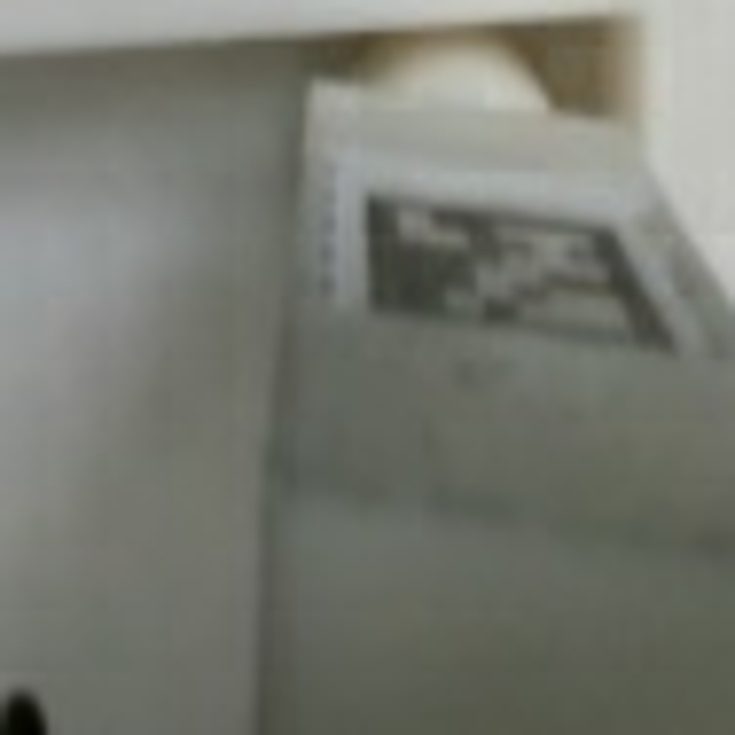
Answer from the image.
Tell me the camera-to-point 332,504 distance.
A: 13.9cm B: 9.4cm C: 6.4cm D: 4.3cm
C
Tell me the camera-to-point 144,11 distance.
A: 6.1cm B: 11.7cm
B
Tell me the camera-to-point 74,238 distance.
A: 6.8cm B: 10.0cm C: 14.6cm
C
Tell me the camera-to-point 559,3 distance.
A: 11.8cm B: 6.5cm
A
